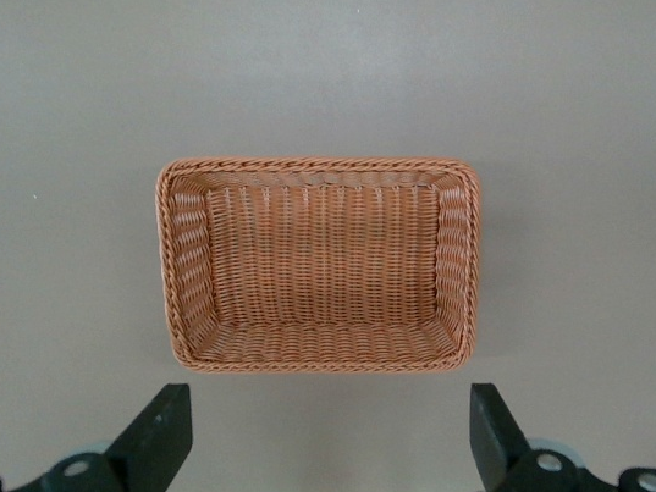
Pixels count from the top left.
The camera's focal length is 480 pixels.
**Question for the scene: gripper goes 10 centimeters ahead in its facing direction — is the basket at 321,167 still beyond it?**
Yes

**Before grasping the basket at 321,167, does the gripper need to go left?**
Yes

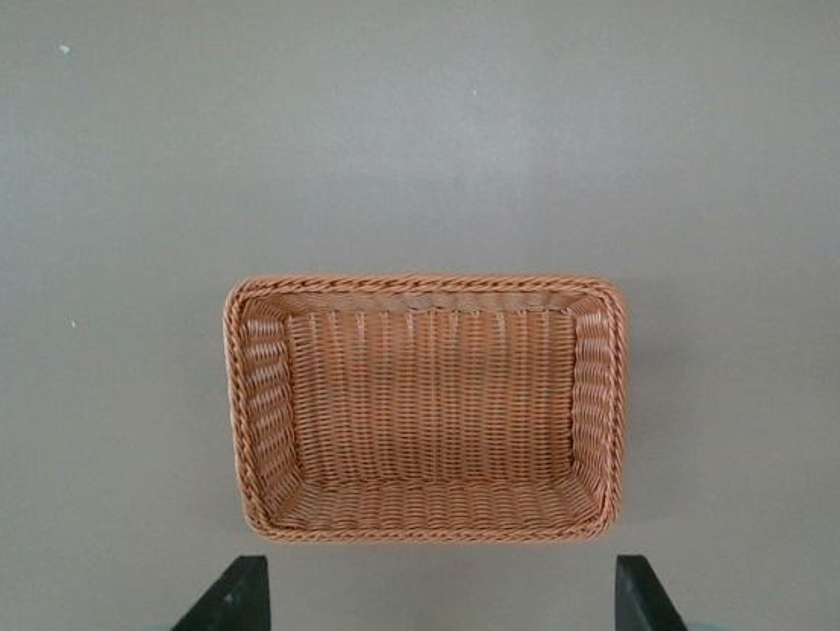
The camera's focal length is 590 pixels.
**Question for the scene: gripper goes 80 centimeters ahead in its facing direction — is the basket at 250,416 still beyond it?**
No

**Before grasping the basket at 250,416, does the gripper need to go left?**
Yes

